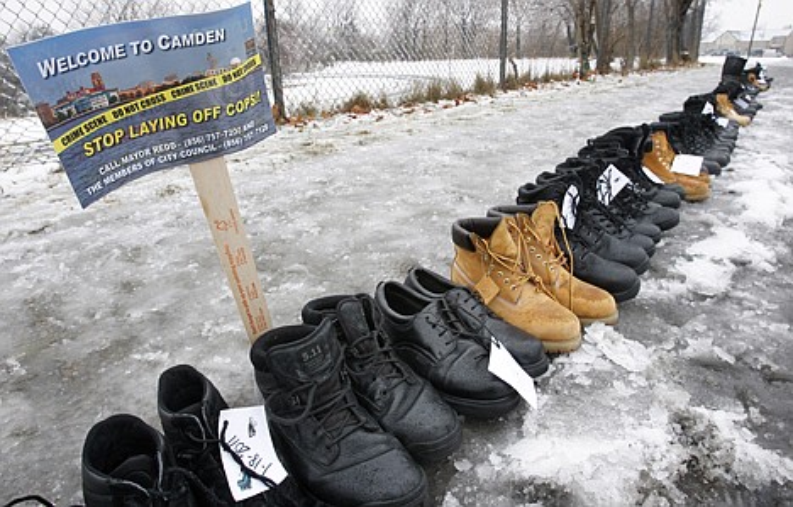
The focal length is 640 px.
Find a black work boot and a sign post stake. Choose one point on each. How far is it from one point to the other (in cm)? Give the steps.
Black work boot: at (388, 378), depth ≈ 97.6 cm
Sign post stake: at (231, 243), depth ≈ 106.8 cm
Difference in the image plane ≈ 33.7 cm
Depth difference = 106.8 − 97.6 = 9.2 cm
Straight-line distance = √(difference in the image plane² + depth difference²) = √(33.7² + 9.2²) = 34.9 cm
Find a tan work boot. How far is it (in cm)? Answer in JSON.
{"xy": [510, 282], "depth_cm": 121.4}
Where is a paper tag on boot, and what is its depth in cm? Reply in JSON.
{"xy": [248, 451], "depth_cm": 83.2}
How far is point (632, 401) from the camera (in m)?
1.057
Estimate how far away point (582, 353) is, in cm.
119.3
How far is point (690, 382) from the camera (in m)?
1.101
